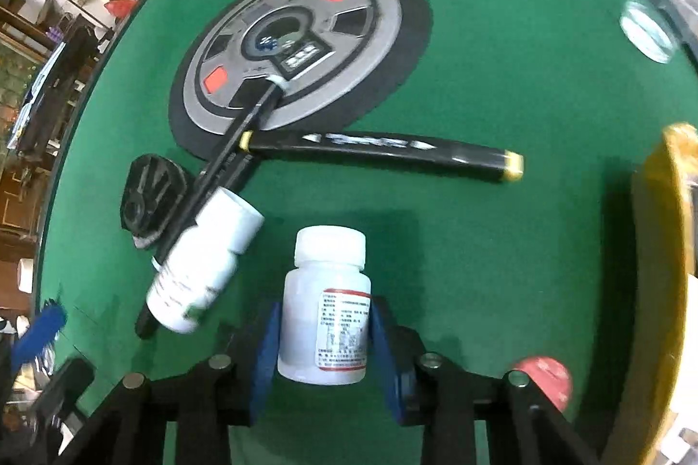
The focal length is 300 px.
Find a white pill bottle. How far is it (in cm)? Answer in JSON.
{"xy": [325, 306], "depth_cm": 10.1}
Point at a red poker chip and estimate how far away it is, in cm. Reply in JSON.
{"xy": [550, 376], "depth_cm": 9.2}
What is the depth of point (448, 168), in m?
0.127
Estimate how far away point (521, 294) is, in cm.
11.0
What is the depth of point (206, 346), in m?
0.160
